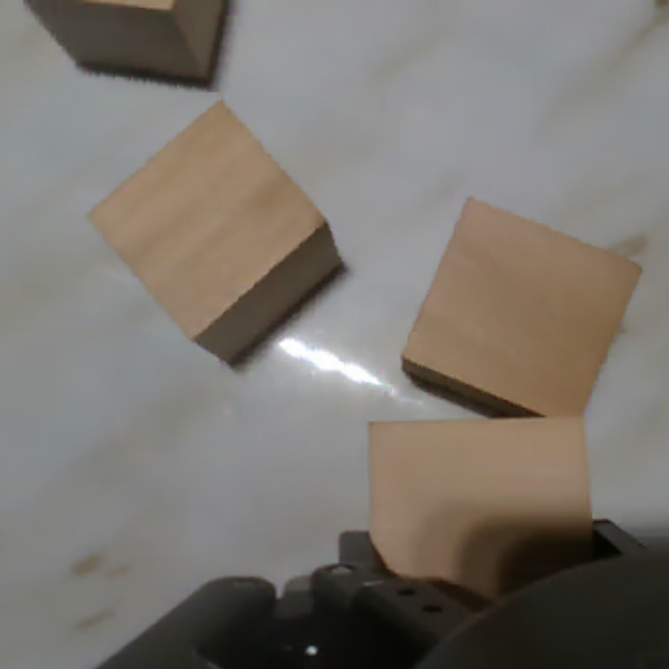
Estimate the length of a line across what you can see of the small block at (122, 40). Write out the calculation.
Physical span ≈ 5.2 cm
Edge pixels: (56, 40), (218, 40)
Apparent span = 218 - 56 = 162 px
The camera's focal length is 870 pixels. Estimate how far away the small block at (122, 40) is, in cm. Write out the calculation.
Distance = focal length * physical span / apparent span = 870 * 5.2 / 162 = 27.9 cm
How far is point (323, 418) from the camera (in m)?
0.28
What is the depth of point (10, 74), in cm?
30.5
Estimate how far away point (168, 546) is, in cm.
28.0
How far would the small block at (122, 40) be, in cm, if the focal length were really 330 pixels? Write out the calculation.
Distance = focal length * physical span / apparent span = 330 * 5.2 / 162 = 10.6 cm
